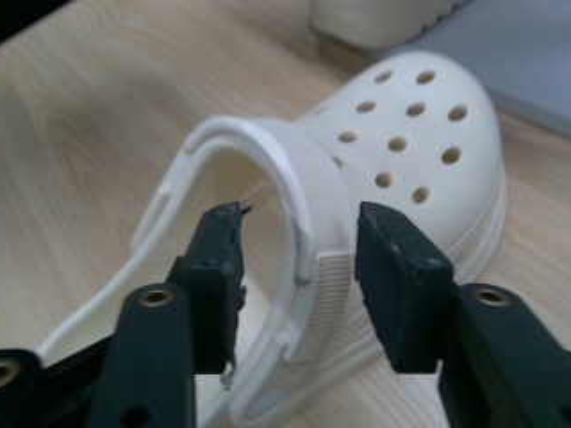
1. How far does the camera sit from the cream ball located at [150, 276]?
not visible
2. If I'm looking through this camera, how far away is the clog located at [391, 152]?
around 17.7cm
